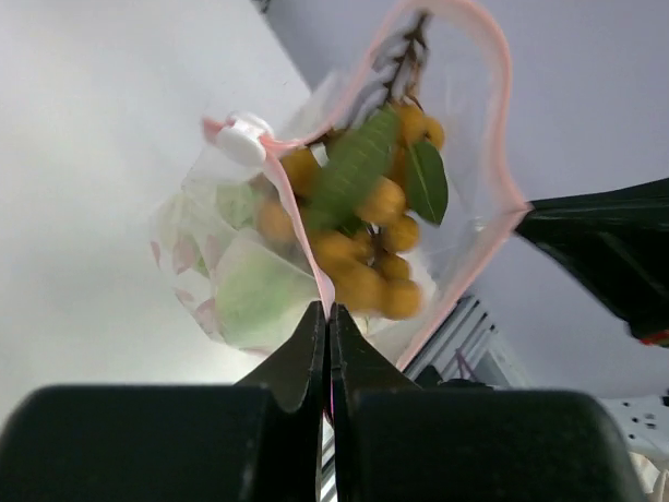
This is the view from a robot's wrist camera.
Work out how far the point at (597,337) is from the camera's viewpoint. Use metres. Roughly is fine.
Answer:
The depth is 0.73 metres.
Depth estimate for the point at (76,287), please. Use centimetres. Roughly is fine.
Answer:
Its depth is about 45 centimetres.
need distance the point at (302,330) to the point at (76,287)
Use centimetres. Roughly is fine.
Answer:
roughly 42 centimetres
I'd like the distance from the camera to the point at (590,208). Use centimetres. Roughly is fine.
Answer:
The point at (590,208) sits about 19 centimetres away.
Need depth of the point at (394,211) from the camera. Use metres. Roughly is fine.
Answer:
Somewhere near 0.20 metres.
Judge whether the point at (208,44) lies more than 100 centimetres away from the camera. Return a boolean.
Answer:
False
